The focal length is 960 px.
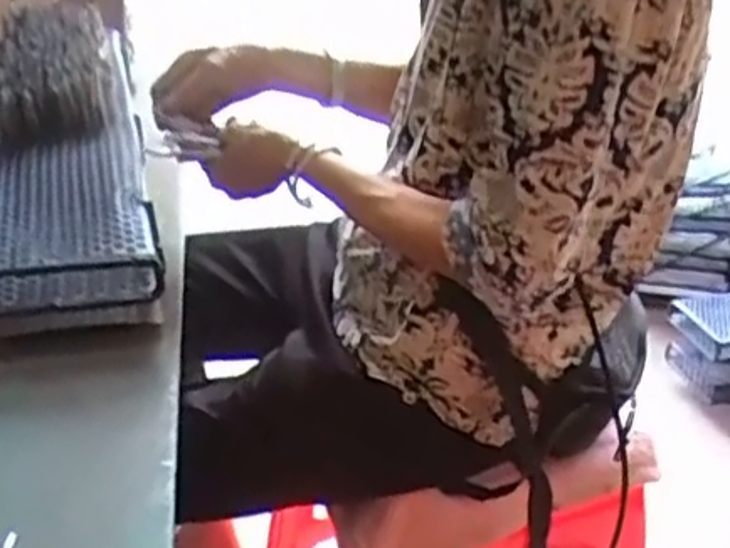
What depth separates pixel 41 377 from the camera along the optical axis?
2.523 ft

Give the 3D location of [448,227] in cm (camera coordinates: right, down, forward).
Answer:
(6.2, -3.5, 71.3)

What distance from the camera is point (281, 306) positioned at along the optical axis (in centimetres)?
106.4

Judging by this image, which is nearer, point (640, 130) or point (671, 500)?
point (640, 130)

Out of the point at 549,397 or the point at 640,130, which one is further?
the point at 549,397

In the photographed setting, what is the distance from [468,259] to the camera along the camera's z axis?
2.310 feet

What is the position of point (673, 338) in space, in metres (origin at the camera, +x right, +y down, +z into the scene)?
(0.623, 0.131, 1.914)

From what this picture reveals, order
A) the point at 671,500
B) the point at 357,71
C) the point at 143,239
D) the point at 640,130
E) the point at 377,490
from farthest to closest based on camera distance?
the point at 671,500 > the point at 357,71 > the point at 377,490 > the point at 143,239 > the point at 640,130

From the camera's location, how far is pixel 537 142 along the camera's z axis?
65.4 centimetres

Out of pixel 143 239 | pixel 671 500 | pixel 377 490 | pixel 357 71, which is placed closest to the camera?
pixel 143 239

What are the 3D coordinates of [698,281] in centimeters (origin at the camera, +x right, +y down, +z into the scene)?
(76.0, 1.8, 215.1)

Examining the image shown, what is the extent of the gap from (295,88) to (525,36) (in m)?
0.41

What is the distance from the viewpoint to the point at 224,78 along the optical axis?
0.95m

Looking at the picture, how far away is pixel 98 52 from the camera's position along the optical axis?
1.09m

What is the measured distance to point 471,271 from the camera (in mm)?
706

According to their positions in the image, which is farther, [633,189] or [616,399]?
[616,399]

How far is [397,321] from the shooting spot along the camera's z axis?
32.35 inches

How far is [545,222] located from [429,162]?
14.1 centimetres

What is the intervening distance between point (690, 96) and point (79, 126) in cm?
59.3

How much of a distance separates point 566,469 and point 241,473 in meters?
0.30

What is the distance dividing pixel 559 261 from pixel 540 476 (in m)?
0.27

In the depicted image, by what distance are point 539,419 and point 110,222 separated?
1.327ft

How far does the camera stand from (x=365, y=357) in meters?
0.85
